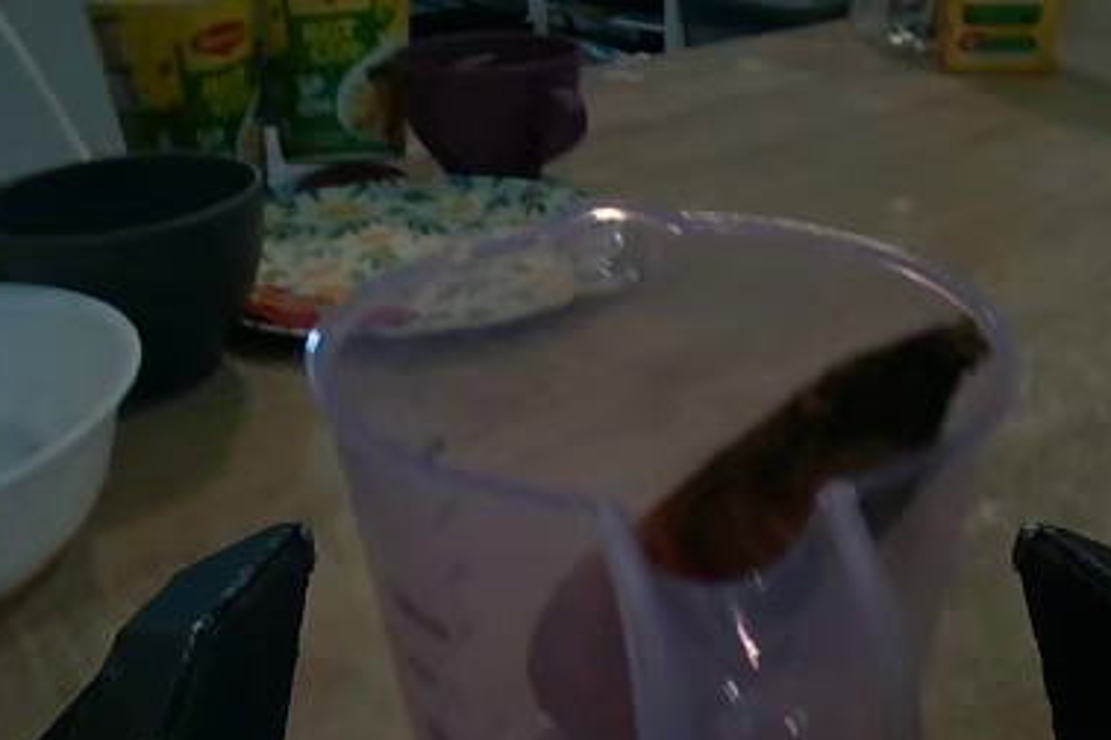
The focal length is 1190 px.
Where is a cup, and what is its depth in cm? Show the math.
Position in the image: (492, 98)
Endpoints: (407, 104), (583, 104)
Span in pixels = 583 - 407 = 176 px
Physical span ≈ 8.2 cm
Depth = focal length * physical span / span in pixels = 1190 * 8.2 / 176 = 55.4 cm
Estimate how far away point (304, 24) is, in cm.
55.5
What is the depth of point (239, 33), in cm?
54.2
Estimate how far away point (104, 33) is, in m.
0.52
